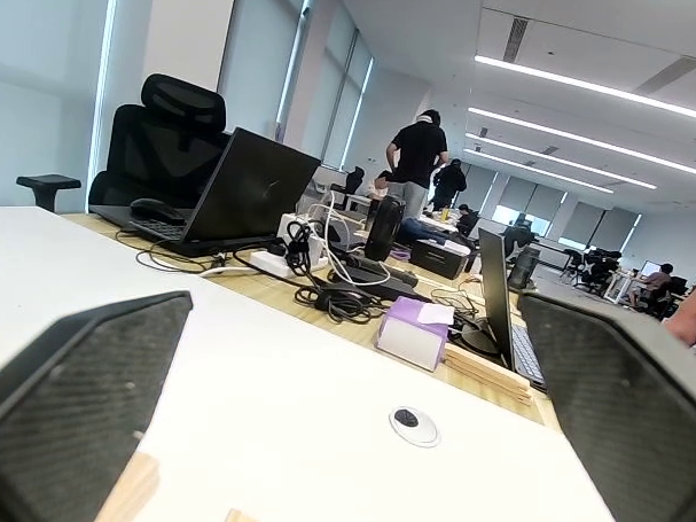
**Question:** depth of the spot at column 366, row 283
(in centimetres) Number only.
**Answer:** 75.5

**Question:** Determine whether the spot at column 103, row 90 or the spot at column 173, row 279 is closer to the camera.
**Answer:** spot at column 173, row 279

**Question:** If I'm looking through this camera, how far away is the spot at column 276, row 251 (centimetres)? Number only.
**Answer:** 75.0

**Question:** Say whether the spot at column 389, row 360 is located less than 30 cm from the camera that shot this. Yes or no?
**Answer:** No.

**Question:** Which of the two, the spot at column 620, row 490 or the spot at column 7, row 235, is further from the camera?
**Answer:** spot at column 7, row 235

